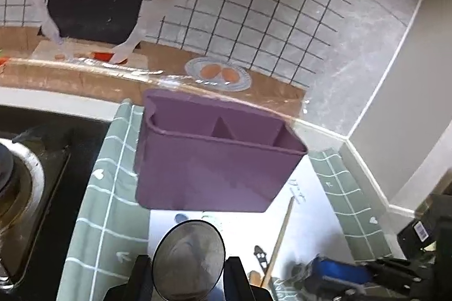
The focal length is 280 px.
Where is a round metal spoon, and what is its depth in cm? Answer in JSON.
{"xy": [189, 259], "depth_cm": 12.6}
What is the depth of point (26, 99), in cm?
40.9
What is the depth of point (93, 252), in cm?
25.1
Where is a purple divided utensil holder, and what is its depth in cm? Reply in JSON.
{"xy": [204, 155], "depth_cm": 27.4}
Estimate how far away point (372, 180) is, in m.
0.438
